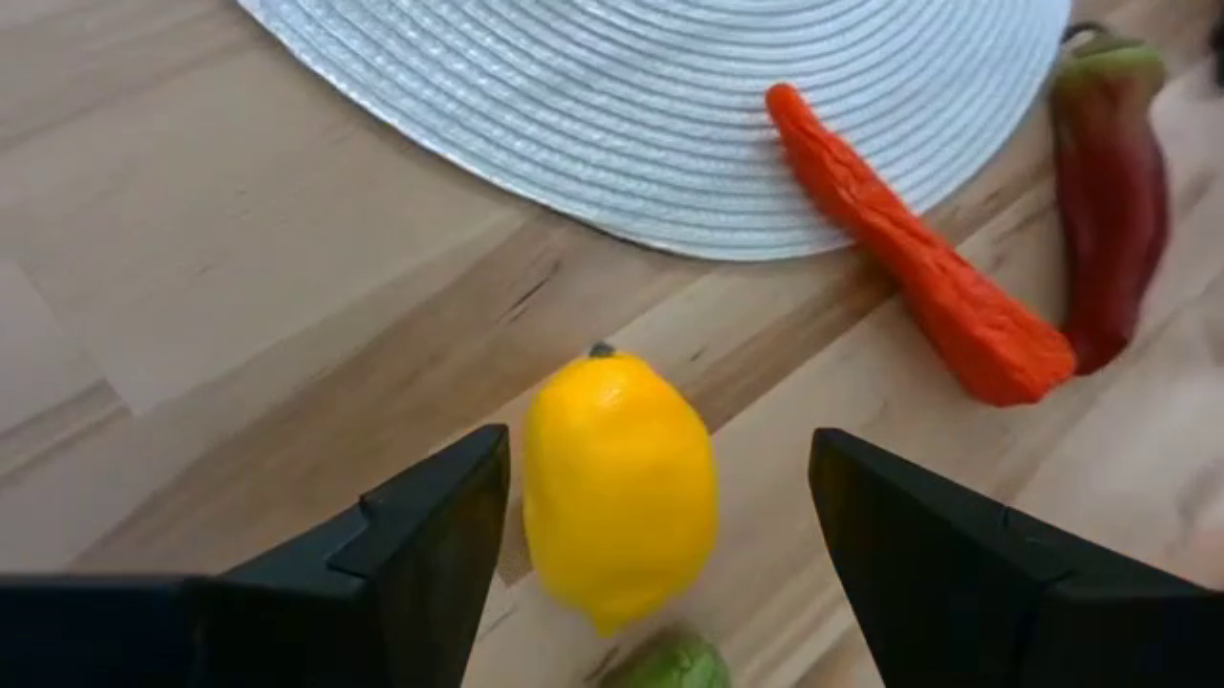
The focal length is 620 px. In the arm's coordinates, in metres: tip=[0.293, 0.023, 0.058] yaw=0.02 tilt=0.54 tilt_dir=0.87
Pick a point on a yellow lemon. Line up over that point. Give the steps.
Yellow lemon: at (616, 486)
Where the gripper would land: (617, 443)
Offset right in the image ≈ -0.001 m
Offset up in the image ≈ -0.009 m
Image right, in the arm's axes = (cos(yaw), sin(yaw)) = (cos(0.02), sin(0.02)) = (1.000, 0.020)
Image up, in the arm's axes = (-sin(yaw), cos(yaw)) = (-0.020, 1.000)
Move = offset right · image right + offset up · image up = -0.001 · (1.000, 0.020) + (-0.009) · (-0.020, 1.000) = (-0.001, -0.009) m
New position = tip + move = (0.293, 0.023) + (-0.001, -0.009) = (0.292, 0.014) m
Distance to move = √((-0.001)² + (-0.009)²) = 0.009 m
Already lined up (within 0.02 m)? 0.009 < 0.02, so yes
